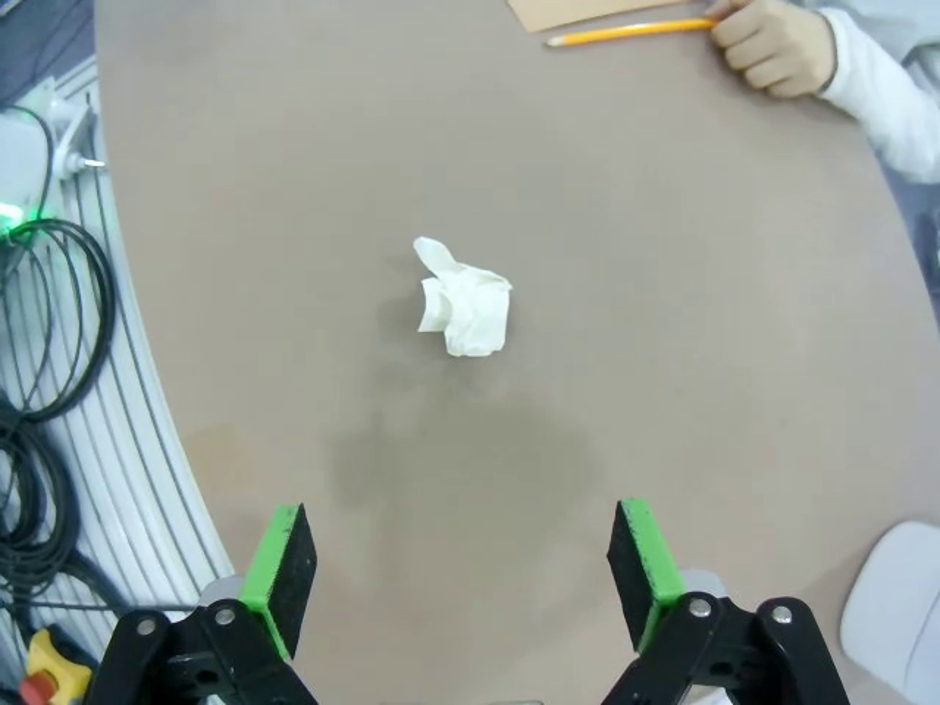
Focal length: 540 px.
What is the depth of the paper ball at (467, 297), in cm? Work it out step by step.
Actual size ≈ 5.1 cm
Endpoints: (423, 297), (510, 297)
Size in the image = 510 − 423 = 87 px
Distance = focal length × actual size / size in the image = 540 × 5.1 / 87 = 31.7 cm
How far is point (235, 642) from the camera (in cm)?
8.1
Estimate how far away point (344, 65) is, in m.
0.33
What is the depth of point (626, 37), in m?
0.34
